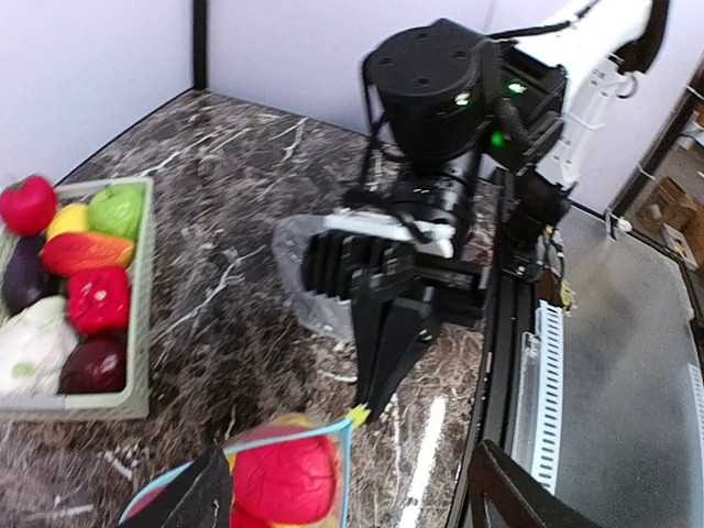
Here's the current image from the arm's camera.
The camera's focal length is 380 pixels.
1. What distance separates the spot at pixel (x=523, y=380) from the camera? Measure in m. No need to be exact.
0.42 meters
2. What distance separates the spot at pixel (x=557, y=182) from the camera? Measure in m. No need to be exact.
0.45 meters
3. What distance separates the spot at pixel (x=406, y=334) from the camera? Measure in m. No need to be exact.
0.20 meters
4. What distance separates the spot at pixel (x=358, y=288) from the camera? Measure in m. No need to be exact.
0.14 meters
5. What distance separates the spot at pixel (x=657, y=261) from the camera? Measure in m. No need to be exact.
0.66 meters
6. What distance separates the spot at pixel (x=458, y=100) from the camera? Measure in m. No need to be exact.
0.17 meters
